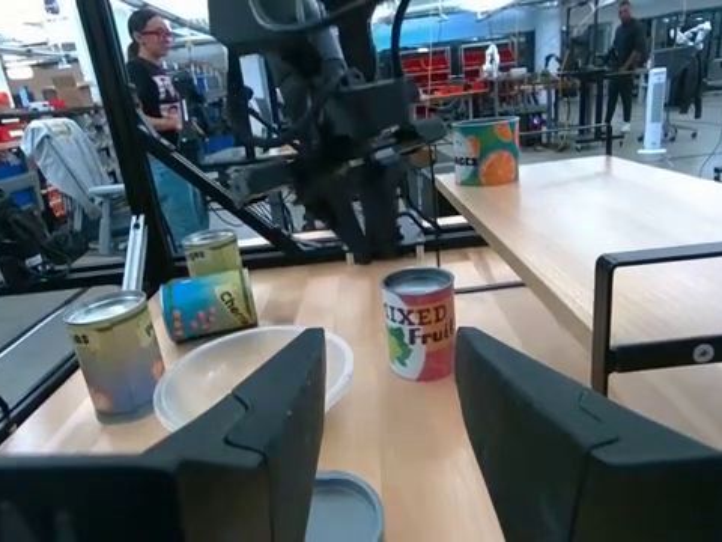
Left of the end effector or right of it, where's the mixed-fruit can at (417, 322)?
Right, no doubt.
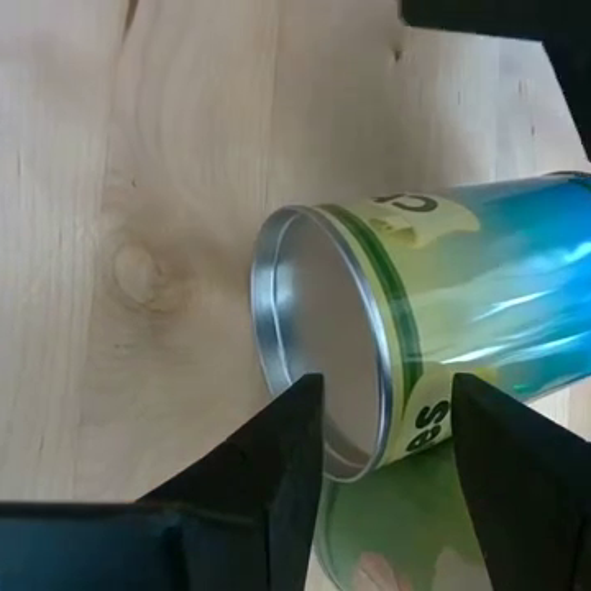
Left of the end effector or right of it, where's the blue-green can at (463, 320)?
Right, no doubt.
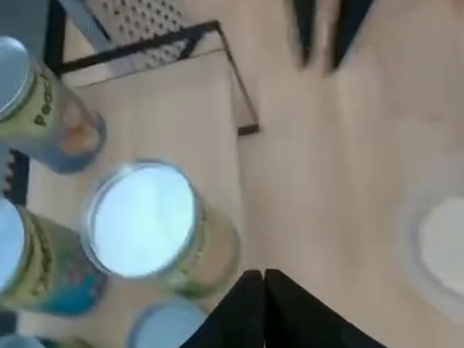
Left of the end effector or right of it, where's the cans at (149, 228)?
Left, no doubt.
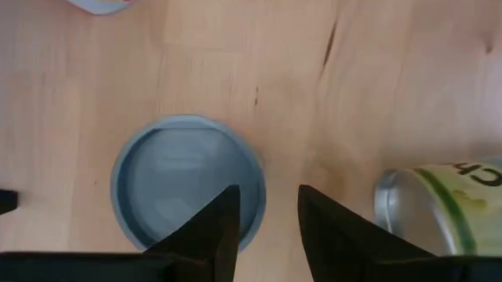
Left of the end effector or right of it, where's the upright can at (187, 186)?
Left, no doubt.
